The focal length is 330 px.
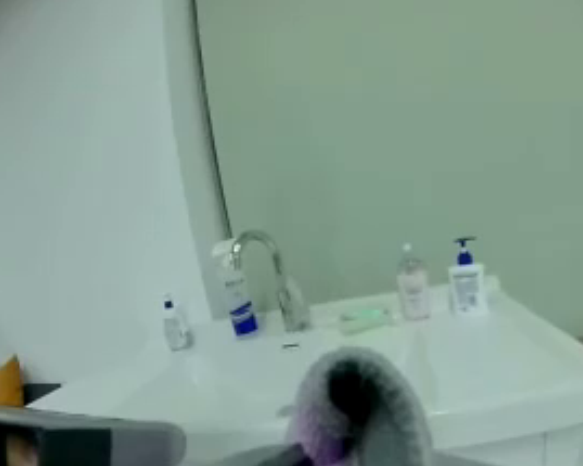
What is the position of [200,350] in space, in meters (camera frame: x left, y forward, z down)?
(0.244, 0.820, 0.299)

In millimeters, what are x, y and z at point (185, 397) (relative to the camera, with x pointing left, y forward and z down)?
(188, 510, 272)

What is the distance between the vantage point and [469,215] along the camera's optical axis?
89.0 cm

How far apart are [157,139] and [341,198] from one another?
0.568 m

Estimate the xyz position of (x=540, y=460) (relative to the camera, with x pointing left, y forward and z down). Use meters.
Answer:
(-0.303, 0.273, 0.280)

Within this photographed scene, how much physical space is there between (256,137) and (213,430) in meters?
0.881

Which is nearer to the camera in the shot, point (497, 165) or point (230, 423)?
point (230, 423)

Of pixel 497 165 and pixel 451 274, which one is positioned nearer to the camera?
pixel 451 274

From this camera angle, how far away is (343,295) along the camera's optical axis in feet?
3.265

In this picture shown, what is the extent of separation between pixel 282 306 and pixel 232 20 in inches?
38.43

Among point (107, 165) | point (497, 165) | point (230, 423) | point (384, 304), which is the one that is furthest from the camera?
point (107, 165)

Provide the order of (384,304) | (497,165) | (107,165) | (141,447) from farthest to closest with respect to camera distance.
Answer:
(107,165) → (497,165) → (384,304) → (141,447)

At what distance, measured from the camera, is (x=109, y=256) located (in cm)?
100.8

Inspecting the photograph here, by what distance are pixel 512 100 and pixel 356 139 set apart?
49.9 centimetres

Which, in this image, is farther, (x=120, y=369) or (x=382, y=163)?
(x=382, y=163)

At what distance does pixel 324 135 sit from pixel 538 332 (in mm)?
798

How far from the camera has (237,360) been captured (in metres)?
0.683

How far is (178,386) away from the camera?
572mm

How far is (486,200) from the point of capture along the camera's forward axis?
0.874 meters

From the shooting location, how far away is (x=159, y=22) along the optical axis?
953 mm

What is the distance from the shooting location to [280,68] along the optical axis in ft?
3.370

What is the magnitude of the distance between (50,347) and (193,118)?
103.4 centimetres

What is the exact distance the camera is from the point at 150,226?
95.5 centimetres
